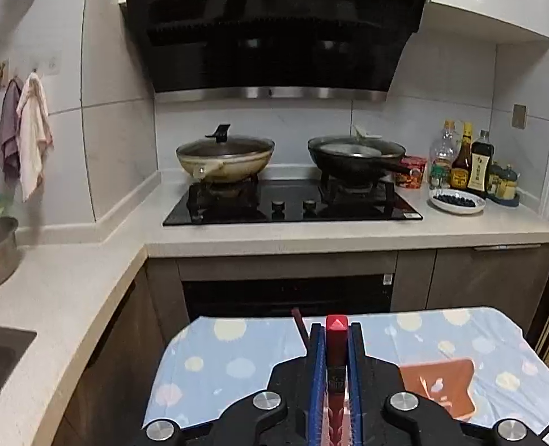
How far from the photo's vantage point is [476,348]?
53.3cm

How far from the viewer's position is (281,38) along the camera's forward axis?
1.07 metres

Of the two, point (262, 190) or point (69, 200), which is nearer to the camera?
point (69, 200)

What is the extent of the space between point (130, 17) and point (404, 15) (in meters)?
0.83

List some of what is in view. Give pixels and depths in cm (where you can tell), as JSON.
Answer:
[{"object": "red chopstick", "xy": [336, 374]}, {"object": "desk", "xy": [493, 344], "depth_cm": 53.3}, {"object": "orange holder", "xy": [441, 383], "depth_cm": 35.2}, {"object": "range hood", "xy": [277, 22], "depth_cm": 94.0}]

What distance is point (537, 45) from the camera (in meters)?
0.91

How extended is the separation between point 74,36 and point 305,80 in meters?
0.82

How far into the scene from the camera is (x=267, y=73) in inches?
46.75

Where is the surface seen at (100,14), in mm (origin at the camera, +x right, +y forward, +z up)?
(-501, 742, 563)

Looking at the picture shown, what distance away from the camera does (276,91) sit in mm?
1242

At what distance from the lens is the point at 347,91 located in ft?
4.06

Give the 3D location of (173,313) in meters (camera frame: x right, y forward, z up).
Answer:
(-0.301, 0.962, -0.256)

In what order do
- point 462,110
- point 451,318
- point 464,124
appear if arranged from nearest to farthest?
point 451,318, point 464,124, point 462,110

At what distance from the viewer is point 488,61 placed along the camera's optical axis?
1.22m

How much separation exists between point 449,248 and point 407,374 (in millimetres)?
660

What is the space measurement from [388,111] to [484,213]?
1.889ft

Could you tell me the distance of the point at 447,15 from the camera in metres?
0.91

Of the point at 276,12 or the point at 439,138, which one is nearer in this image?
the point at 276,12
